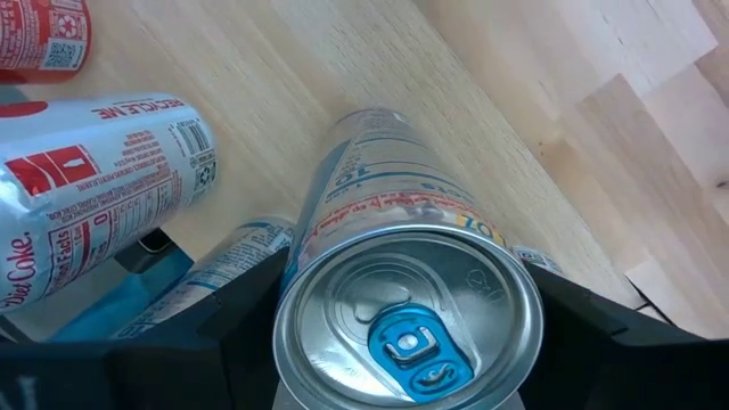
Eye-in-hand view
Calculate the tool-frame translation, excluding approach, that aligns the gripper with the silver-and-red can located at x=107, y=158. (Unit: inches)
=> 4.0 inches to the left, then 1.0 inches up.
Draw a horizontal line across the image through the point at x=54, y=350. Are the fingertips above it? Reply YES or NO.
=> YES.
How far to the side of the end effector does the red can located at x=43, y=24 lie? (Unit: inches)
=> 6.1 inches to the left.
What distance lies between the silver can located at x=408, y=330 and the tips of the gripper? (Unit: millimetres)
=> 41 millimetres.
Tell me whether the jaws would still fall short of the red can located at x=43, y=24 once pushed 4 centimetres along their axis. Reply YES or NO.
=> YES.
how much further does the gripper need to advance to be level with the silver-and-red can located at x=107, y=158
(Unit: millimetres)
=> 33 millimetres.
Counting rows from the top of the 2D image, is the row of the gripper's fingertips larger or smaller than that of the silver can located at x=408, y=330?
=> Smaller.
